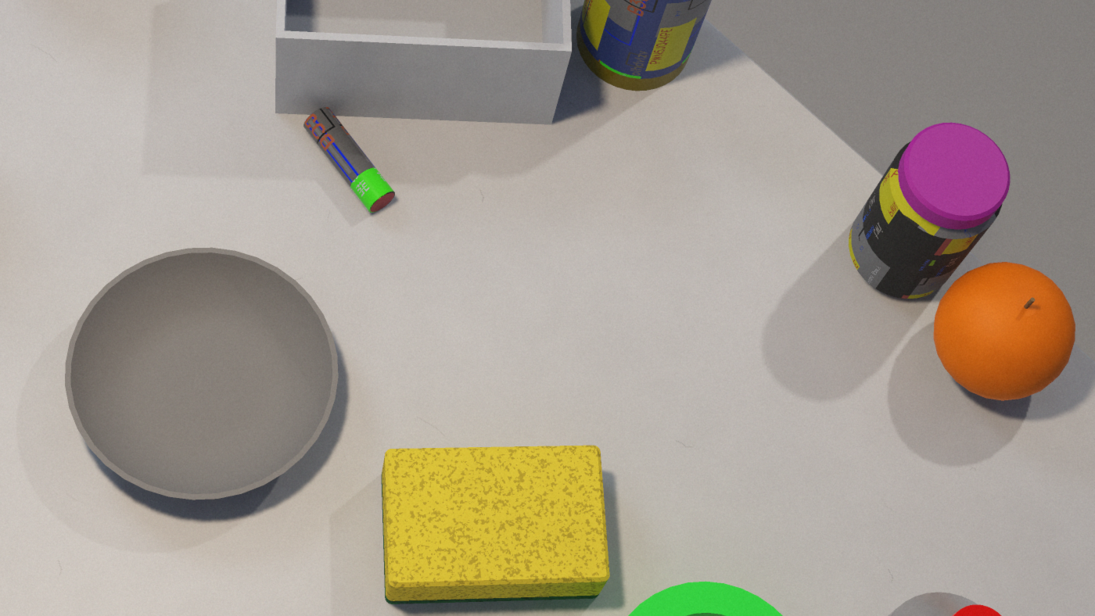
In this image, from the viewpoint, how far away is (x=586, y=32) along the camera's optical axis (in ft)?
3.791

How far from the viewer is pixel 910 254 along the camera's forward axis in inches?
42.88

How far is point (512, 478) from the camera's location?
103.3 cm

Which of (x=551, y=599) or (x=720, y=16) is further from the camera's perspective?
(x=720, y=16)

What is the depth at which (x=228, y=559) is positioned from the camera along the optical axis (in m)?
1.036

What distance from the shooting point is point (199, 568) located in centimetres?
103.2

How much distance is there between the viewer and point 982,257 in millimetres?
1963

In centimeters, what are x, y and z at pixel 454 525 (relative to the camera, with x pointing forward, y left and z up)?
(101.9, 4.8, -11.2)

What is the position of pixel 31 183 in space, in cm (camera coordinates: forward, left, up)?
(110.3, 28.8, 7.0)

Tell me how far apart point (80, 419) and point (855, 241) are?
0.444 meters

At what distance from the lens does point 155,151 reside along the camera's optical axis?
1.120 m

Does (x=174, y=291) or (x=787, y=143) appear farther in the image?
(x=787, y=143)

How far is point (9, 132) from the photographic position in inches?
43.81

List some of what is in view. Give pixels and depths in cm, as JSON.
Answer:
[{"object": "jar", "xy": [929, 210], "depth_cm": 104.8}, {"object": "bowl", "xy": [201, 373], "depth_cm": 106.9}]

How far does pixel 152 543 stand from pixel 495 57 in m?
0.320

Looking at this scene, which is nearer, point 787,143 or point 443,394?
point 443,394

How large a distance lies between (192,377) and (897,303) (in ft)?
1.325

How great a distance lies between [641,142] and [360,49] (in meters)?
0.186
